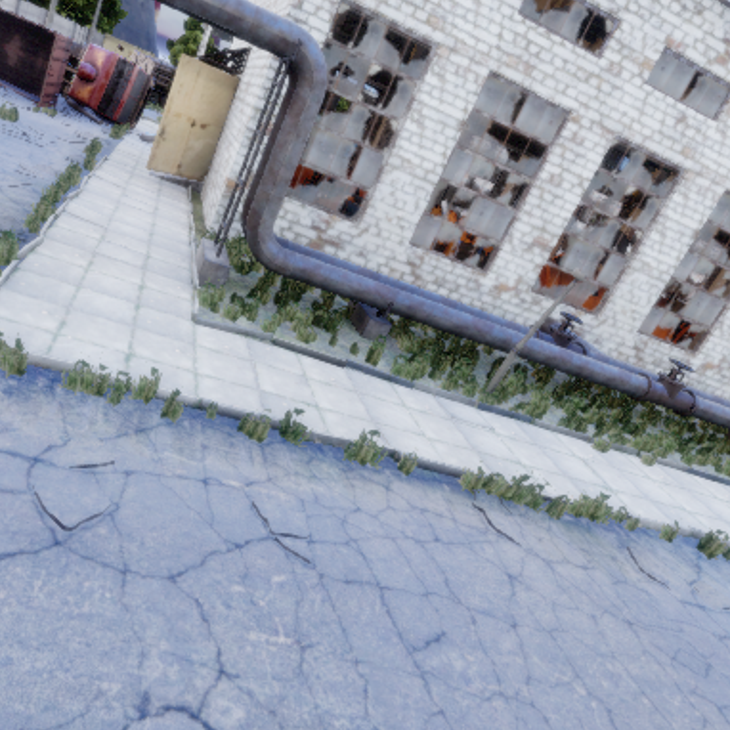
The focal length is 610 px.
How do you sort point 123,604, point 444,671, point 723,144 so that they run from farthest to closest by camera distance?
1. point 723,144
2. point 444,671
3. point 123,604

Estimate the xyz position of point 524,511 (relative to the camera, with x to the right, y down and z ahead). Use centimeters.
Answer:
(228, 213, 955)

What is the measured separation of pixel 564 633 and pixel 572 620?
0.36 meters

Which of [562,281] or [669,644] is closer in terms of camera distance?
[669,644]

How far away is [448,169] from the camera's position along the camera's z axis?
35.7 m

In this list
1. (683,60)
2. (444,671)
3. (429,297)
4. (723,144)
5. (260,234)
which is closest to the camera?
(444,671)

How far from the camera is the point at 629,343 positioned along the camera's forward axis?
867 inches

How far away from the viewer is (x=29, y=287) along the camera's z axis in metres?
8.86

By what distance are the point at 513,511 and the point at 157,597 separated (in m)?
5.86

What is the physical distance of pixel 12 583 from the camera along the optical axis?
442 cm

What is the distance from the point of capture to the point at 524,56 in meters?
16.7

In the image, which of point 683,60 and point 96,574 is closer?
point 96,574

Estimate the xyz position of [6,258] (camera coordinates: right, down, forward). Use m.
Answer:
(-5.76, -1.70, 9.10)

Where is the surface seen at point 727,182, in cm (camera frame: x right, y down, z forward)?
(1111, -576, 2020)

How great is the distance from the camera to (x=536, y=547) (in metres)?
8.76

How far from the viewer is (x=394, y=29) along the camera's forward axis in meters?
16.1

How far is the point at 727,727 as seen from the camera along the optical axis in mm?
7113

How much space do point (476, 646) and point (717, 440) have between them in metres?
16.1

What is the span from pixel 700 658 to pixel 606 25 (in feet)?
74.9

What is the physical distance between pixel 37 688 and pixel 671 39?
20628 millimetres

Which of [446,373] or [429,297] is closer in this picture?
[446,373]

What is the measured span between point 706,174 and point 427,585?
59.9 feet

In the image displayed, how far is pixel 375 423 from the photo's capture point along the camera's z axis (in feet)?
33.1
